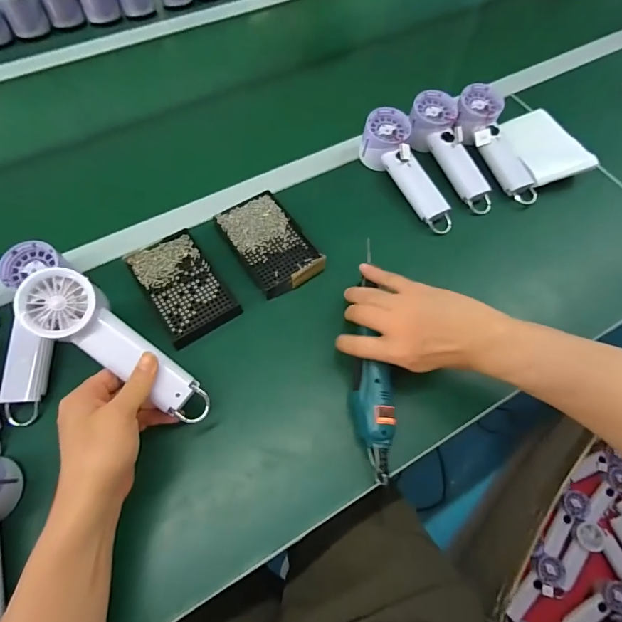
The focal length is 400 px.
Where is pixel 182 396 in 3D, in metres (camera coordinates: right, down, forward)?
(-0.124, 0.083, 0.389)

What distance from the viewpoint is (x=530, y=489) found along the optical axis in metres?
0.786

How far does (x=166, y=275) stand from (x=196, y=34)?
66.4 cm

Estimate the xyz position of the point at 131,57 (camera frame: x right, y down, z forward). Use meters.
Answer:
(-0.378, -0.534, 0.849)

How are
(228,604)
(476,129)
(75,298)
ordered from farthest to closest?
(476,129) > (228,604) > (75,298)

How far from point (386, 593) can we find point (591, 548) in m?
0.871

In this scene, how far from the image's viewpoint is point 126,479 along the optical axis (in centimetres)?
34.4

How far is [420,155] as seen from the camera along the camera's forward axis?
0.619 m

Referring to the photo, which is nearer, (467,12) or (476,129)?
(476,129)

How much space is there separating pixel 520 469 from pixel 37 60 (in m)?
1.309

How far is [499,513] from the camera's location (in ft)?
2.702

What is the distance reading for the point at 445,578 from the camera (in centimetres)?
47.8

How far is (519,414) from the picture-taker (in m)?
1.118

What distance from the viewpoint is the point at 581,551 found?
1.027m

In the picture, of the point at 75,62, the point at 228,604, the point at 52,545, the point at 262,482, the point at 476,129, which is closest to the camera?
the point at 52,545

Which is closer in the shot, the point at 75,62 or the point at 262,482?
the point at 262,482

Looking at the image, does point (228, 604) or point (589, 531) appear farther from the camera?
point (589, 531)

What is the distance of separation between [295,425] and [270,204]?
294 millimetres

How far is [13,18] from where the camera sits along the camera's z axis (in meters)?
0.718

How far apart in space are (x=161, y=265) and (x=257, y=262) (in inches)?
4.75

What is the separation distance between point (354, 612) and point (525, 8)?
1439mm

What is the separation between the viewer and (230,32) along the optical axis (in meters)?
0.918

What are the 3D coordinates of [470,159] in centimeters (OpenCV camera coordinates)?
(23.4, -22.2, 59.0)
